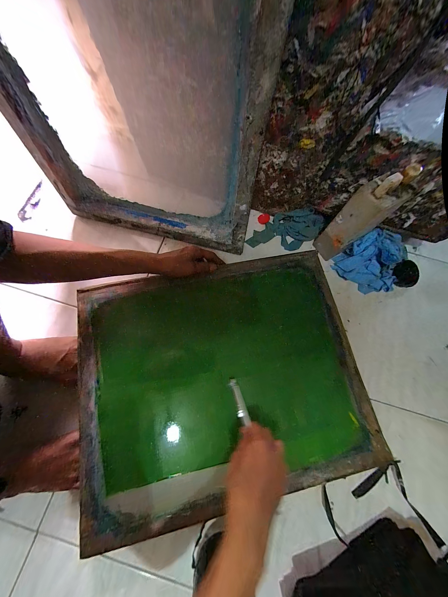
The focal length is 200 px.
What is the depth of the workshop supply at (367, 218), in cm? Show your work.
Endpoints: (315, 249), (420, 165)
True size ≈ 28.4 cm
Apparent size = √((420 - 315)² + (249 - 165)²) = 134 px
Depth = focal length × true size / apparent size = 200 × 28.4 / 134 = 42.4 cm
